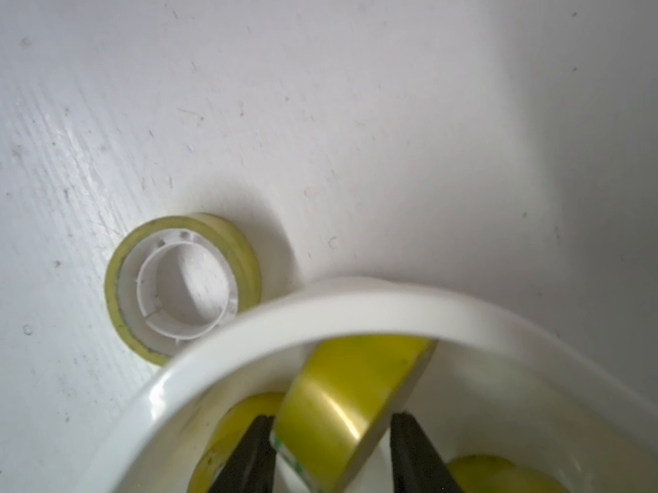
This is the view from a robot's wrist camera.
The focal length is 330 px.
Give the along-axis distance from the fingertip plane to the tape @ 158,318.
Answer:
About 0.8 in
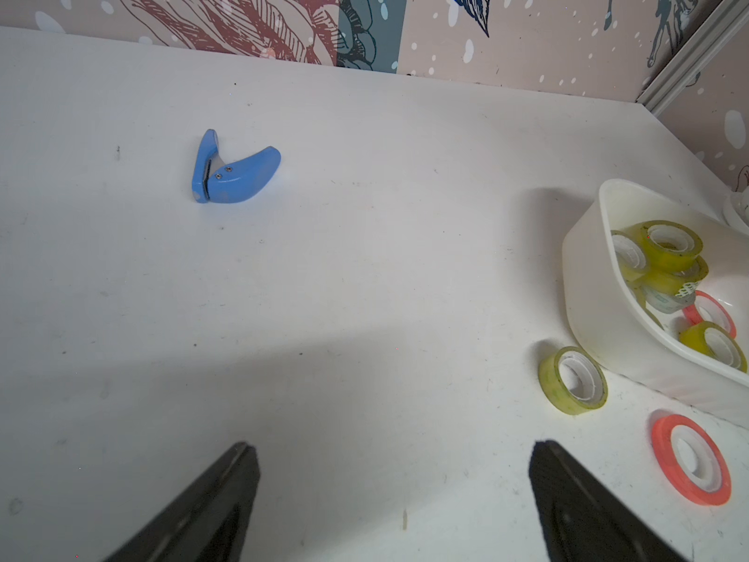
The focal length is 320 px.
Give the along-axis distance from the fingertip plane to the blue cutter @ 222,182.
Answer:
About 6.3 in
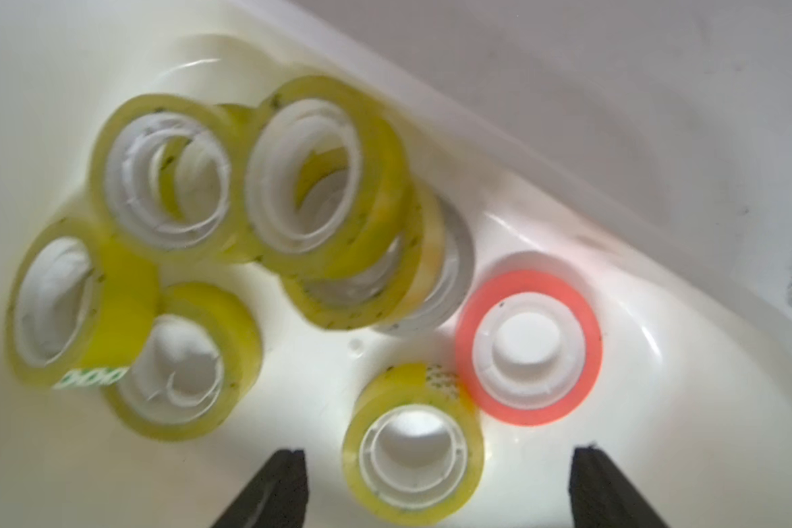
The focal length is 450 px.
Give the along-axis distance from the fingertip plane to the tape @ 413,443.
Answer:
About 2.1 in
